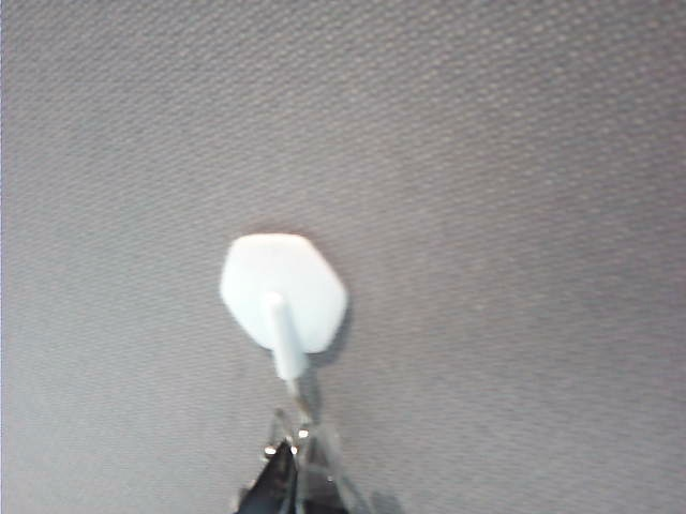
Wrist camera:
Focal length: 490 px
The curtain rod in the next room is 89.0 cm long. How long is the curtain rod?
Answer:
89.0 cm
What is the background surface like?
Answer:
It is a grey, textured surface that looks like woven fabric.
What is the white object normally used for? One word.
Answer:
Hanging
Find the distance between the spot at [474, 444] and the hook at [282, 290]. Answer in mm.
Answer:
56
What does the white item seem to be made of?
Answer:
It seems to be made of plastic.
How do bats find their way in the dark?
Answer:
Many bats use echolocation, making calls and listening for the echoes.
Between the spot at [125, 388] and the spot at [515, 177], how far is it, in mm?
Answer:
130
